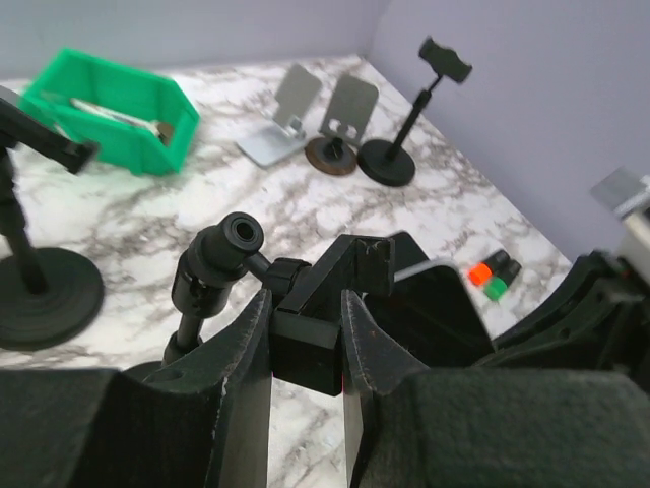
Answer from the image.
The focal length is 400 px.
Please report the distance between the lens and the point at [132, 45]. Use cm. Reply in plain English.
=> The point at [132, 45] sits 61.5 cm from the camera.
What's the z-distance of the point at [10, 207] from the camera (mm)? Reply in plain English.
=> In camera coordinates, the point at [10, 207] has a depth of 294 mm.
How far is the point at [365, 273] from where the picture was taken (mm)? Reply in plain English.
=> The range from the camera to the point at [365, 273] is 182 mm.
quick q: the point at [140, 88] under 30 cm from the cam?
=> no
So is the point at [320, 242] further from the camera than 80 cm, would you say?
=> no
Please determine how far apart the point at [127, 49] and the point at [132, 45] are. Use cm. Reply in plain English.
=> Measured in 3D, the distance from the point at [127, 49] to the point at [132, 45] is 1.0 cm.
